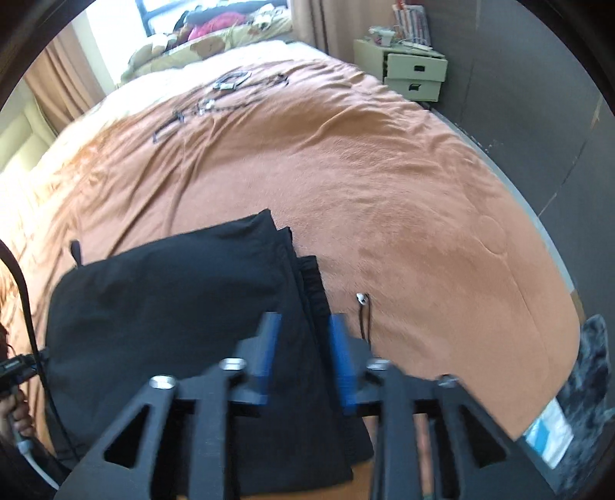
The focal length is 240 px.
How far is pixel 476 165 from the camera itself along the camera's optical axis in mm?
327

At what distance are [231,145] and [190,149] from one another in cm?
9.1

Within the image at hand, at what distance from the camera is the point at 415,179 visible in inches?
12.08

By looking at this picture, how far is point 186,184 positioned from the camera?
350 millimetres

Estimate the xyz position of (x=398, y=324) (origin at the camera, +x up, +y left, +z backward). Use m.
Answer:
(-0.064, -0.094, -0.226)

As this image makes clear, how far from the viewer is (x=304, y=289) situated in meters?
0.244

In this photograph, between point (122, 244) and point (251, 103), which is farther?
point (251, 103)

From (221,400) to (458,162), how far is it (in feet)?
1.450

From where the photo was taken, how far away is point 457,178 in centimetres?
31.1

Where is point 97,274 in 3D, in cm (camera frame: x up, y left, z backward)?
(-2.1, 31.0, -26.5)

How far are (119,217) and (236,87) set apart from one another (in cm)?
47.4

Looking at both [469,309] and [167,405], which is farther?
[469,309]

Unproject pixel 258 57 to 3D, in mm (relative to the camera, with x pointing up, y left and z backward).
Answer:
(856, 194, -753)

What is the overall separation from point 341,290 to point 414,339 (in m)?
0.091

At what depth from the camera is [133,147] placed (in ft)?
1.625

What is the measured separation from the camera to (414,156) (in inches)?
13.29

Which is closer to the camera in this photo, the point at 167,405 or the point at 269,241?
the point at 167,405

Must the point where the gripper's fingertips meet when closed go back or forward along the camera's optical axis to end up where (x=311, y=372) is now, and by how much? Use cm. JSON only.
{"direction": "forward", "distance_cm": 6.9}

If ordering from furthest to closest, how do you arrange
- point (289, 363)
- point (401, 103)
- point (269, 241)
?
point (401, 103) > point (269, 241) > point (289, 363)

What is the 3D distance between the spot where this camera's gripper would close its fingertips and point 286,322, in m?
0.099

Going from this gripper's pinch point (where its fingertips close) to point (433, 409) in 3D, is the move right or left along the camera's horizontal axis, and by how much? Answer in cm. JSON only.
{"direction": "right", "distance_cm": 4.2}

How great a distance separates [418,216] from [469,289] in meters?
0.109

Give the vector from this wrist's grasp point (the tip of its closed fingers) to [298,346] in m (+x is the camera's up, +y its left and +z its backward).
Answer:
(-0.042, 0.006, -0.081)

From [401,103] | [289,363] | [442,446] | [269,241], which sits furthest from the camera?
[401,103]

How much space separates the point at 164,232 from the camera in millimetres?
312

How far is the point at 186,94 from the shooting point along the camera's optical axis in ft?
2.073

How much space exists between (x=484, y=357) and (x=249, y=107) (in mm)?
579
